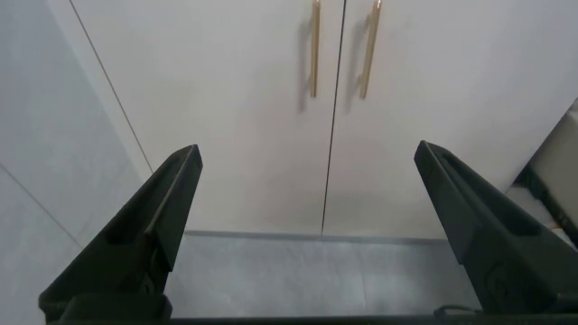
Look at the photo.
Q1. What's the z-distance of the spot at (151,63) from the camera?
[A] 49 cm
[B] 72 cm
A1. [A] 49 cm

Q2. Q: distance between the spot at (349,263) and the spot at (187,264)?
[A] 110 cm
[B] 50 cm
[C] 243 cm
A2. [B] 50 cm

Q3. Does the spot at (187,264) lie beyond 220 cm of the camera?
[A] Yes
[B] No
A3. [B] No

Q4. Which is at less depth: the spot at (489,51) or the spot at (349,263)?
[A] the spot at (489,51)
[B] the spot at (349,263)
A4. [A] the spot at (489,51)

